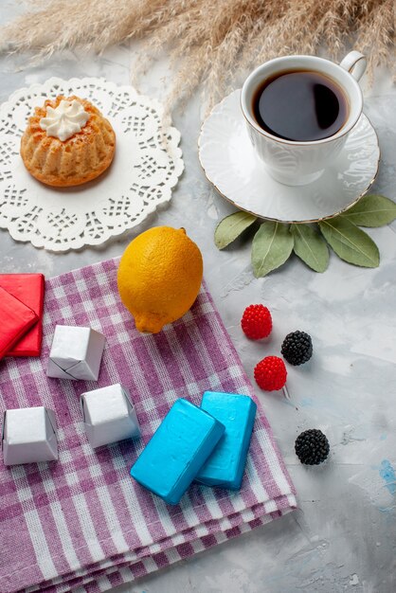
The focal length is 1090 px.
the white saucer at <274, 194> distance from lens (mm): 849
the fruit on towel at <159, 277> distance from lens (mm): 764
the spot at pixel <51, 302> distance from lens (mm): 817
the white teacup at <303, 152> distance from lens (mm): 800
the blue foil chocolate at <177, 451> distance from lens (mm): 741
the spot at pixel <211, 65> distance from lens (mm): 928
